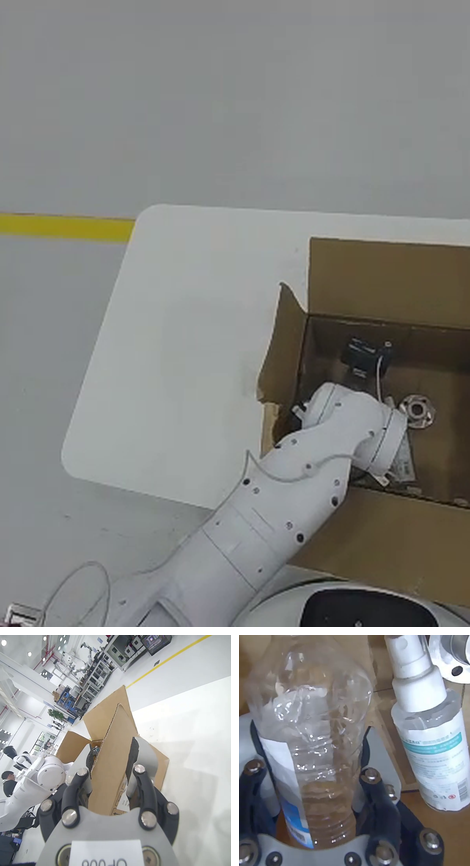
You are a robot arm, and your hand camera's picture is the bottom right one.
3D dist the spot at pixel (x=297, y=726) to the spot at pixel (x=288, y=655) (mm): 30
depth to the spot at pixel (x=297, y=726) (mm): 78
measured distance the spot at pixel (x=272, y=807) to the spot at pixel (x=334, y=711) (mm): 57
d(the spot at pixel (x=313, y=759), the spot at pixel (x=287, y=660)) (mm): 47
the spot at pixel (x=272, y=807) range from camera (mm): 89
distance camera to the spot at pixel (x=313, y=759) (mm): 90
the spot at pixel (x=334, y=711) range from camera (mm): 80
